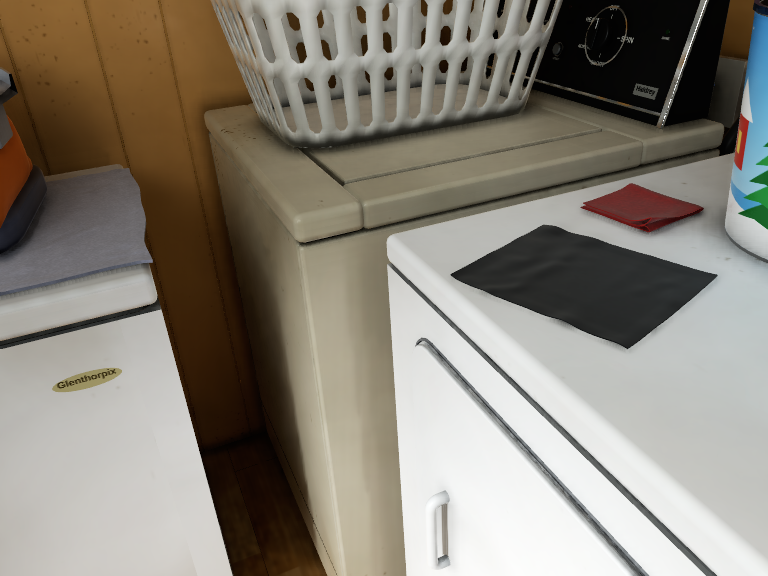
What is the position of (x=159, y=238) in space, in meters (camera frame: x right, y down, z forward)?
(-0.501, -0.110, 1.427)

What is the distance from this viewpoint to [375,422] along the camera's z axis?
1.01m

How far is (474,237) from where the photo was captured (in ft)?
2.42

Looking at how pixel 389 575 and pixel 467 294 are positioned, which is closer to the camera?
pixel 467 294

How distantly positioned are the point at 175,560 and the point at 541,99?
1.06 meters

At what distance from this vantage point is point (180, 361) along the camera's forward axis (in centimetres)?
158.3

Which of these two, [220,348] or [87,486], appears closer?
[87,486]

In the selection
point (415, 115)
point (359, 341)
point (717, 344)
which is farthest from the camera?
point (415, 115)

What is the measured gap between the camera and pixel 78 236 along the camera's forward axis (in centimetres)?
94.7

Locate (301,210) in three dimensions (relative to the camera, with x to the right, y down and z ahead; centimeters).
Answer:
(-10.5, -9.9, 81.5)

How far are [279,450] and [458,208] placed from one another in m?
0.92

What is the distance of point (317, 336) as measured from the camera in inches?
35.05

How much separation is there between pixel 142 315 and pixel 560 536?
59.5 centimetres

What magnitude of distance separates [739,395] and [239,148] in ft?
2.77

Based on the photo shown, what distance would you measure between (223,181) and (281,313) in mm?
396

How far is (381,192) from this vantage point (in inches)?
33.63

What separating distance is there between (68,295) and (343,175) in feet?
1.30

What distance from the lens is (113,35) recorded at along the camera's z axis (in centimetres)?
122.2

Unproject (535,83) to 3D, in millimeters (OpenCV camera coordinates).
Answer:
(309, -417, 1306)

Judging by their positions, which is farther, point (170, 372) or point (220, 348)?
point (220, 348)

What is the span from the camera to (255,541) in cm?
146.1

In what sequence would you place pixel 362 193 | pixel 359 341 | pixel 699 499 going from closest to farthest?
1. pixel 699 499
2. pixel 362 193
3. pixel 359 341

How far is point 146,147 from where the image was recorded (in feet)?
4.38
